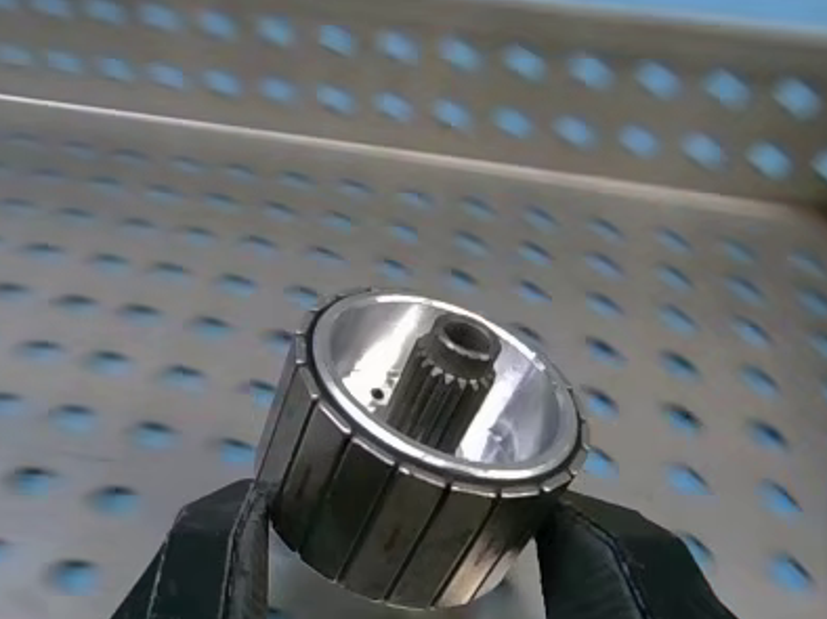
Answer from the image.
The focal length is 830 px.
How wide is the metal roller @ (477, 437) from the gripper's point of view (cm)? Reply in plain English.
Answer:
Just about 3.3 centimeters.
